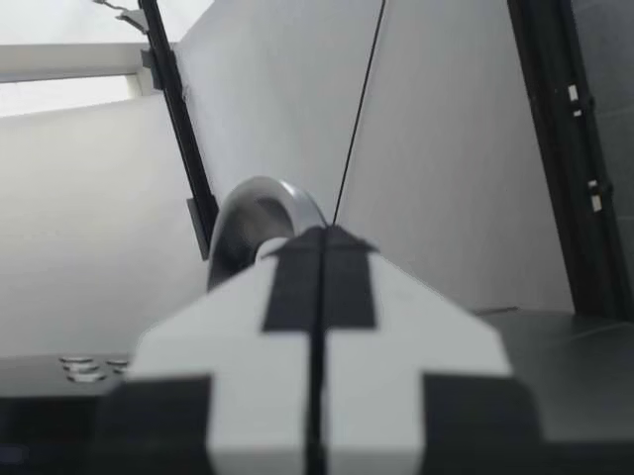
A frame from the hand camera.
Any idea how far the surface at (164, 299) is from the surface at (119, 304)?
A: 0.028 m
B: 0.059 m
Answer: B: 0.059 m
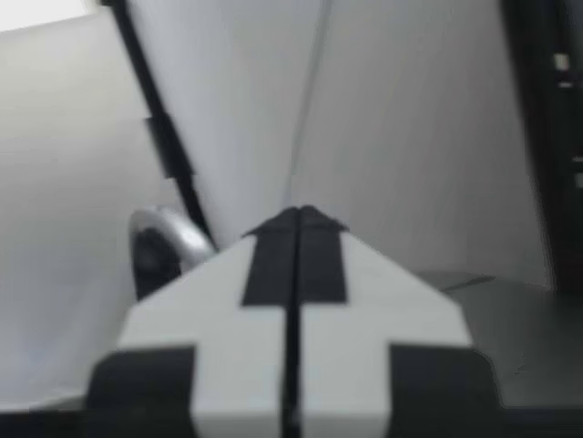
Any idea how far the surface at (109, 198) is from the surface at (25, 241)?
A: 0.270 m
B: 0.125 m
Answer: B: 0.125 m
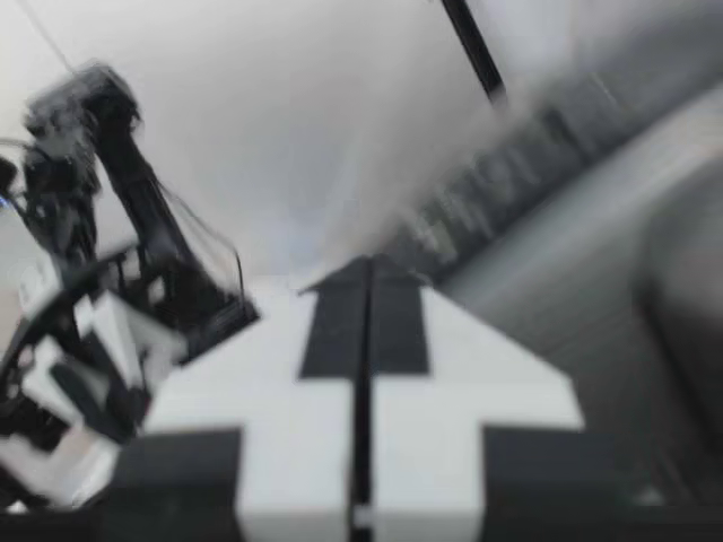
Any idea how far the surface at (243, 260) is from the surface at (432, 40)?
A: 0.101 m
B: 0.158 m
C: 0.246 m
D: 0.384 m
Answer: D: 0.384 m
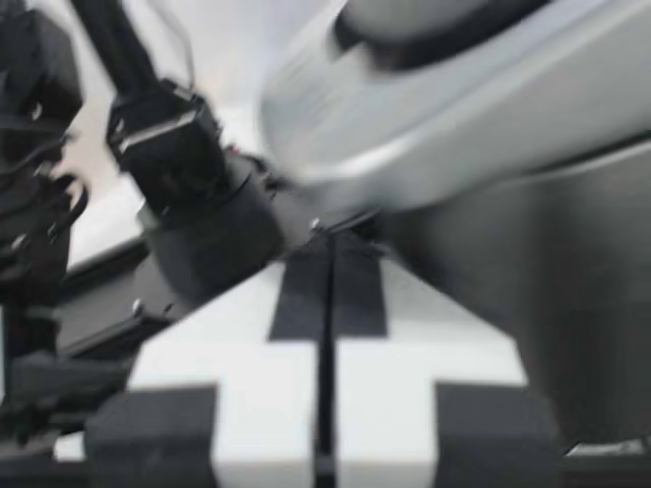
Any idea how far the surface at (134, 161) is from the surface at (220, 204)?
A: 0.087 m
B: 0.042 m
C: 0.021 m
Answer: A: 0.087 m
